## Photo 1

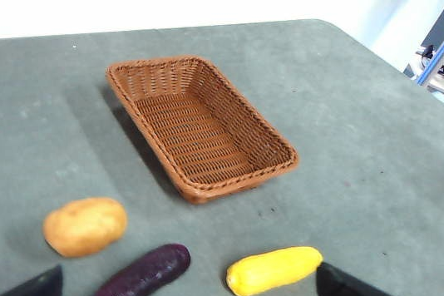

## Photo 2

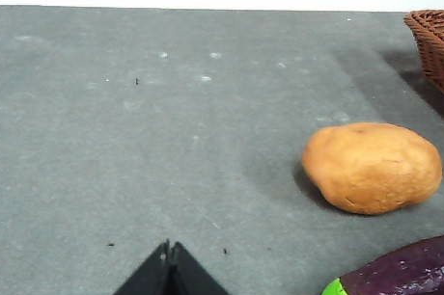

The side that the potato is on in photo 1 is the left.
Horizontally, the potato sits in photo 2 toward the right.
